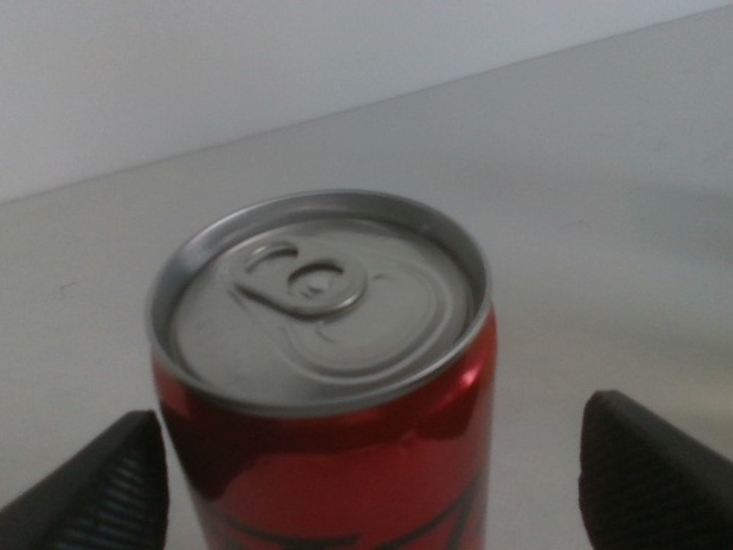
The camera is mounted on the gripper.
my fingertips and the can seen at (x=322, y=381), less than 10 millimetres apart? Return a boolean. false
